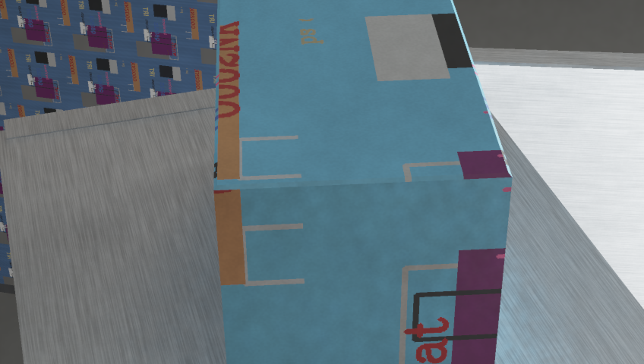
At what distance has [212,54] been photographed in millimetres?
914

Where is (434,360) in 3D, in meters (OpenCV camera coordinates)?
(0.028, 0.044, 0.296)

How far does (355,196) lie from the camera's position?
26.7 cm

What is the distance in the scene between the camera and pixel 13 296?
1.325 metres

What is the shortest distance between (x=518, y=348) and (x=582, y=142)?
183mm

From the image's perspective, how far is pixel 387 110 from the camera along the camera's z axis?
28.9 cm

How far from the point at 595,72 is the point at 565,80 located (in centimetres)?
1.2

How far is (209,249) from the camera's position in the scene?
1.328ft

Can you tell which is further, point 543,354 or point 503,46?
point 503,46

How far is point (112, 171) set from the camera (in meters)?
0.444

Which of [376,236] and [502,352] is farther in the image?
[502,352]

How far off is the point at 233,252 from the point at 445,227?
4.8 cm

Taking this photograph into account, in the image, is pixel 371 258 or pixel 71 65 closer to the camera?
pixel 371 258

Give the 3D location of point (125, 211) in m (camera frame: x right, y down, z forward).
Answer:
(-0.068, 0.010, 0.423)

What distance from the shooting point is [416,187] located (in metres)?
0.266

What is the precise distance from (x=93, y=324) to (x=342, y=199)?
0.137 metres

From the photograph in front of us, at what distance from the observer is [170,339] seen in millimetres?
368

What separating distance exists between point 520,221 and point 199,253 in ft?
0.361

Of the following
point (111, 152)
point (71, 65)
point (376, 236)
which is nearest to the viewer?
point (376, 236)

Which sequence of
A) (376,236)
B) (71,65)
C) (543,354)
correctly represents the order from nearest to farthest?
1. (376,236)
2. (543,354)
3. (71,65)

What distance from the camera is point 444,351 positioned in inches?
11.60

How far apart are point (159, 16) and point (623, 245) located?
0.463 m

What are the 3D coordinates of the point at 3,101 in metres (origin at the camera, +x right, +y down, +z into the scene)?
(-0.260, -0.066, 0.988)
